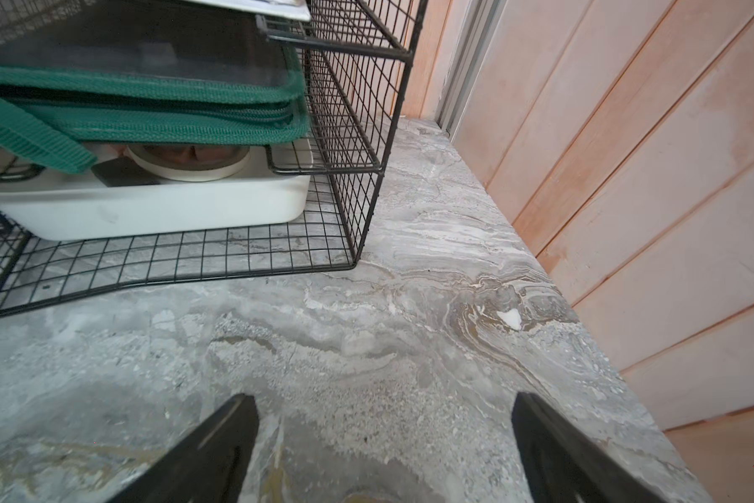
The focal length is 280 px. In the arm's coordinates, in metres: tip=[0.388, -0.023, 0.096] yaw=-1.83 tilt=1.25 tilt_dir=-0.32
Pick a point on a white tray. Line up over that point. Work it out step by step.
White tray: at (152, 208)
Going straight down, the gripper lands at: (360, 462)
Error right in the image ≈ -0.148 m
Error up in the image ≈ 0.112 m
Image right, in the arm's axes = (cos(yaw), sin(yaw)) = (cos(-1.83), sin(-1.83)) = (-0.256, -0.967)
Image up, in the arm's axes = (-sin(yaw), cos(yaw)) = (0.967, -0.256)
Move = error right × image right + error up × image up = -0.148 × (-0.256, -0.967) + 0.112 × (0.967, -0.256) = (0.146, 0.114) m
New position = tip + move = (0.388, -0.023) + (0.146, 0.114) = (0.534, 0.091) m
Length of the move = √(0.146² + 0.114²) = 0.185 m
Already lined up (within 0.02 m)? 0.185 ≥ 0.02, so no
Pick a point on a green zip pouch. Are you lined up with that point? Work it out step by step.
Green zip pouch: at (152, 108)
Going straight down, the gripper lands at: (360, 462)
Error right in the image ≈ -0.122 m
Error up in the image ≈ 0.108 m
Image right, in the arm's axes = (cos(yaw), sin(yaw)) = (cos(-1.83), sin(-1.83)) = (-0.256, -0.967)
Image up, in the arm's axes = (-sin(yaw), cos(yaw)) = (0.967, -0.256)
Move = error right × image right + error up × image up = -0.122 × (-0.256, -0.967) + 0.108 × (0.967, -0.256) = (0.136, 0.090) m
New position = tip + move = (0.388, -0.023) + (0.136, 0.090) = (0.524, 0.067) m
Length of the move = √(0.136² + 0.090²) = 0.163 m
Lined up (within 0.02 m)? 0.163 ≥ 0.02, so no
